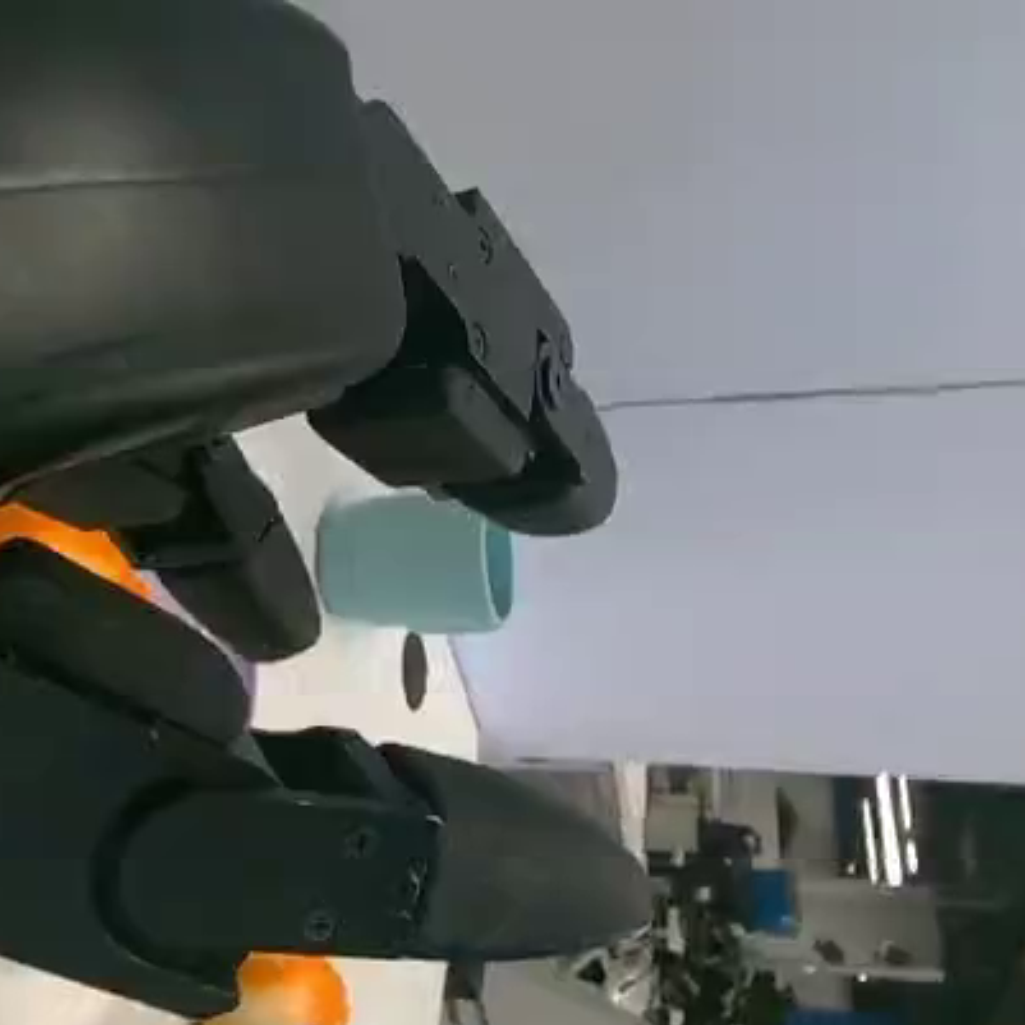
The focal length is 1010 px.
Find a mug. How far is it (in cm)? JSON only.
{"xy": [412, 563], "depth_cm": 53.2}
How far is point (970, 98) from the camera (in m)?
0.431
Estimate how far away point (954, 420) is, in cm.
55.0
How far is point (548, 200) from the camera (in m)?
0.516
